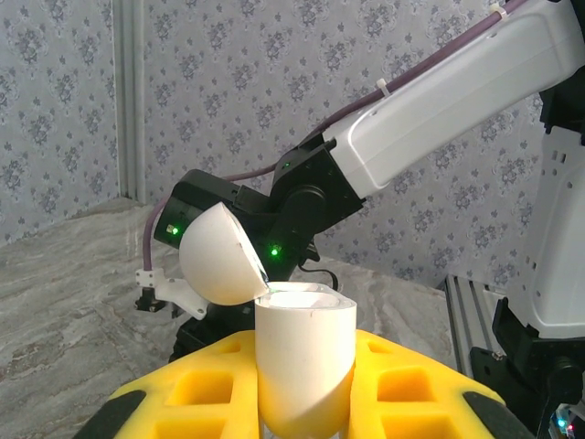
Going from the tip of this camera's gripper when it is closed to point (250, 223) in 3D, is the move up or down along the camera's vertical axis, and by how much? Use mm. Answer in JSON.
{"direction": "up", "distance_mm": 32}

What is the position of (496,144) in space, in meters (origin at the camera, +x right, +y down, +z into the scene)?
(0.346, -0.132, 0.616)

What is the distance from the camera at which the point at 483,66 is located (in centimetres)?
25.1

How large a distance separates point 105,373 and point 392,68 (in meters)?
0.618

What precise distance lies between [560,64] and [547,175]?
0.103m

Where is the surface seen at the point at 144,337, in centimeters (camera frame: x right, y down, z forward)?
(-19.0, 14.7, 44.5)

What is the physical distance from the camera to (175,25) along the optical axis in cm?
69.5

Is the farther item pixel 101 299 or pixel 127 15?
pixel 127 15

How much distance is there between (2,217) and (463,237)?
0.809 m

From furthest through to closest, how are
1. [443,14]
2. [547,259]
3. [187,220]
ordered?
[443,14] > [547,259] > [187,220]

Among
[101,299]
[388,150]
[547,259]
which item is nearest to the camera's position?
[388,150]

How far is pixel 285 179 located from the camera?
27.7 cm

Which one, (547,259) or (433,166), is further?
(433,166)

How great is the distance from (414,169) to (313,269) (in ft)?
0.867

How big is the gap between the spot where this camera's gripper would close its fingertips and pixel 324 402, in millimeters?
31

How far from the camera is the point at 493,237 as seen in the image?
0.671m

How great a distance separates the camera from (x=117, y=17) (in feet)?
2.265

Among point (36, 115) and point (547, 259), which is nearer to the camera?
point (547, 259)

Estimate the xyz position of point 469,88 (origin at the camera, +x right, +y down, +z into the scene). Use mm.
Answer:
(125, -95, 258)

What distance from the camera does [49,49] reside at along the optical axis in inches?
23.07

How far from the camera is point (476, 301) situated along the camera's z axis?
645 millimetres

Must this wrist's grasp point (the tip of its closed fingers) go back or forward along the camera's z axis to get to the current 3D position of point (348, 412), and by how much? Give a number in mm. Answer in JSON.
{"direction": "back", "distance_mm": 21}

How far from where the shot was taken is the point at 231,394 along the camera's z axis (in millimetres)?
67

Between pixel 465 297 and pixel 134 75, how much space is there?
79.0 cm

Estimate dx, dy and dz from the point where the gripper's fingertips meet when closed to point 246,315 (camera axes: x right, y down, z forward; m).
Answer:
(-0.047, 0.050, 0.228)

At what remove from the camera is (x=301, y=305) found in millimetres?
80

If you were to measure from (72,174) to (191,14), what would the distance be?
0.384 metres
